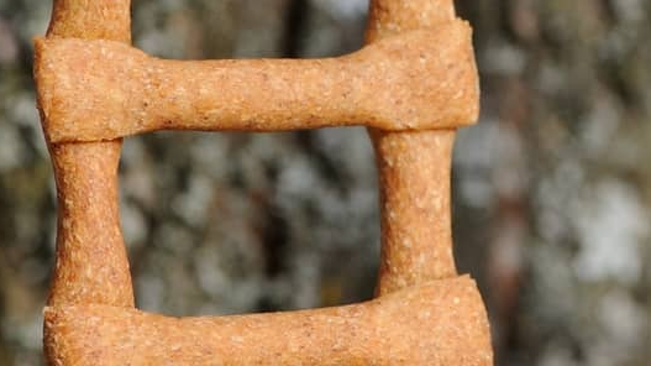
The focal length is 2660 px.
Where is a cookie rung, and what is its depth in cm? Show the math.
Pixel: (256, 88)
Edge pixels: (38, 95), (473, 84)
Apparent span = sqrt((473 - 38)**2 + (95 - 84)**2) = 435 px
Real span ~ 5.7 cm
Depth = focal length * real span / apparent span = 2660 * 5.7 / 435 = 34.9 cm
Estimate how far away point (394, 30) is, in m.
0.35
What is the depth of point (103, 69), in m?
0.34
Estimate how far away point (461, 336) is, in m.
0.34
